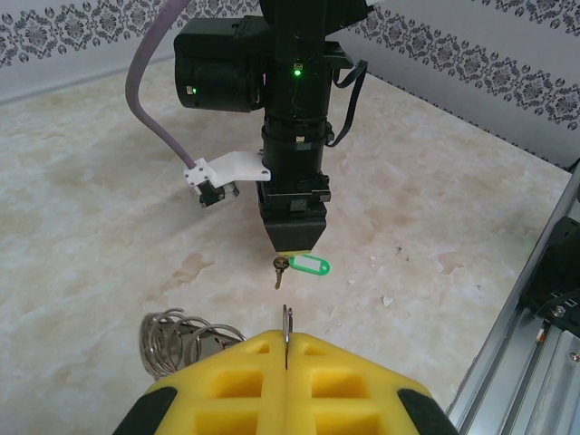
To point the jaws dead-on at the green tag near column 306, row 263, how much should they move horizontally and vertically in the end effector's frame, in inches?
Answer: 0.9 inches to the right and 5.7 inches down
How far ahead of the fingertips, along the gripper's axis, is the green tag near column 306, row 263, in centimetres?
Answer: 26.7 centimetres
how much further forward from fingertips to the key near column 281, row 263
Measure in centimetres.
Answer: 25.1 centimetres
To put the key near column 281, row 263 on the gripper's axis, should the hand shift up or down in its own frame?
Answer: down
